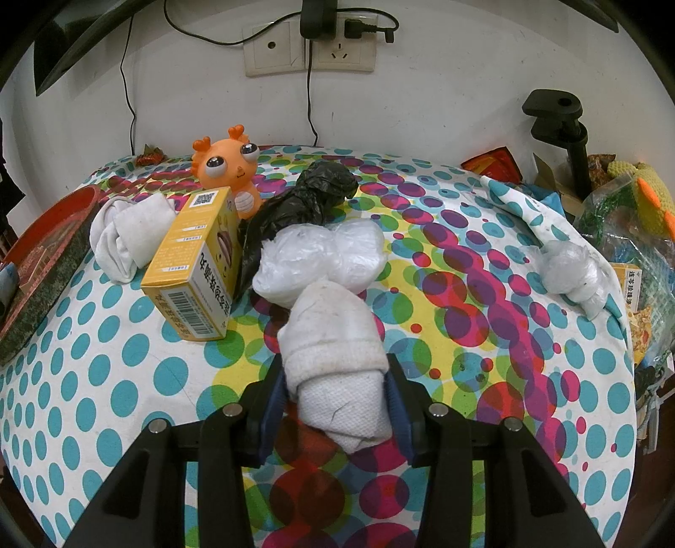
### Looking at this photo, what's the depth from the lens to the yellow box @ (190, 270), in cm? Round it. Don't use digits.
ten centimetres

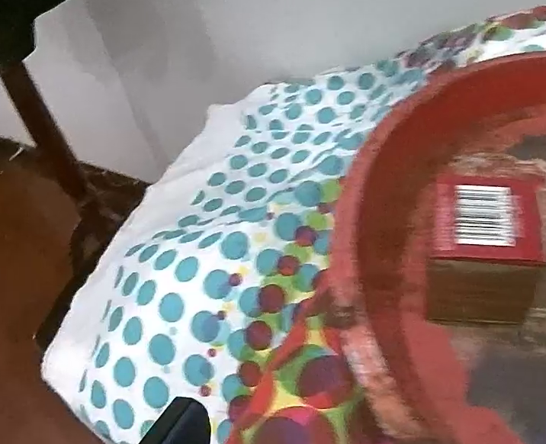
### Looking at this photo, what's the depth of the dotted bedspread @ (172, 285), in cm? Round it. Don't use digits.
thirty-eight centimetres

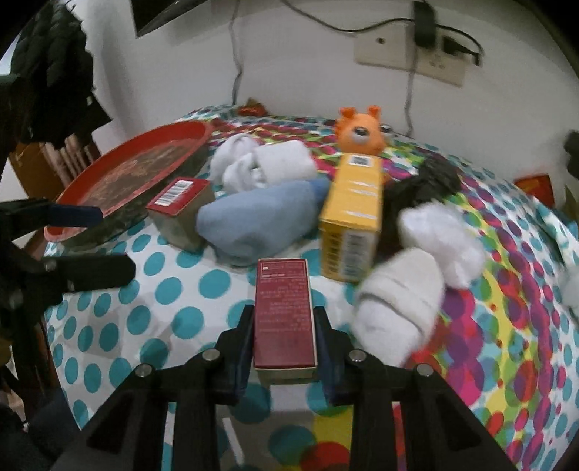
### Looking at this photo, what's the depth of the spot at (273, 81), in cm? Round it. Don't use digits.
thirty-eight centimetres

